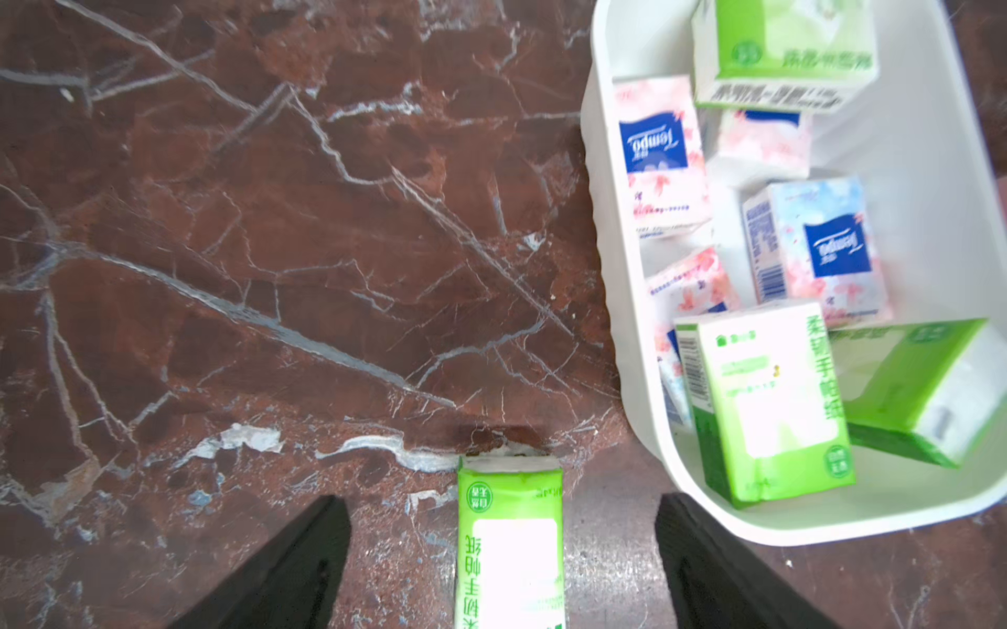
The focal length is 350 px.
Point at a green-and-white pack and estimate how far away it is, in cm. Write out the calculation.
Position in the image: (509, 593)
Opposite edges: (458, 542), (563, 542)
Size in the image = 563 - 458 = 105 px
Actual size ≈ 4.8 cm
Distance = focal length · actual size / size in the image = 350 · 4.8 / 105 = 16.0 cm
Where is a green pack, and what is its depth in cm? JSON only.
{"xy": [757, 359], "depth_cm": 14.3}
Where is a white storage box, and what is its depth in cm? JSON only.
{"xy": [903, 138], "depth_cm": 17.5}
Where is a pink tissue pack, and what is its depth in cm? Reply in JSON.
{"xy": [659, 123], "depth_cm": 18.3}
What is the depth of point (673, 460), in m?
0.133
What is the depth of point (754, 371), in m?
0.143
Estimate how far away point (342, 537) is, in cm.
9.4
